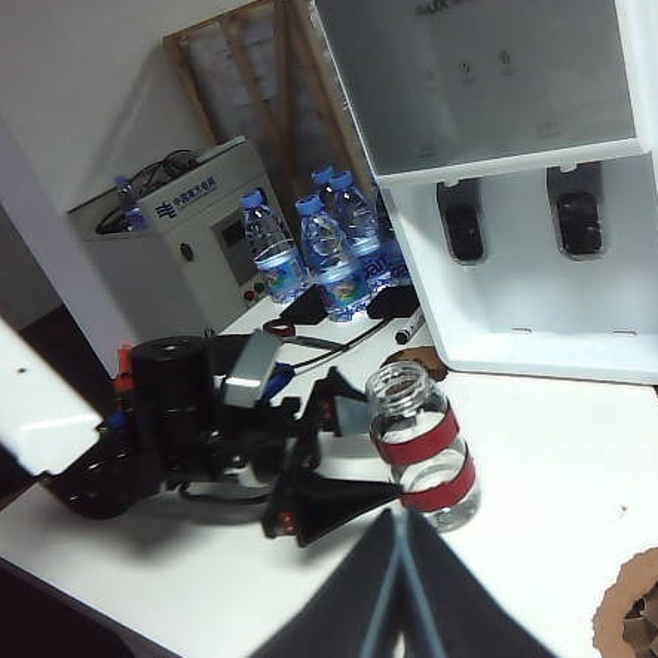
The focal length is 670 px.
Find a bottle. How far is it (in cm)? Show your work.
Location: (337, 274)
Edge pixels: (305, 197), (354, 314)
Span in pixels = √((354 - 305)² + (314 - 197)²) = 127 px
True span ≈ 16.1 cm
Distance = focal length × true span / span in pixels = 670 × 16.1 / 127 = 84.9 cm
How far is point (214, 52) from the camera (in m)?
2.414
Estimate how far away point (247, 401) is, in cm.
49.4
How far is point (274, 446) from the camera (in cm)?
51.0
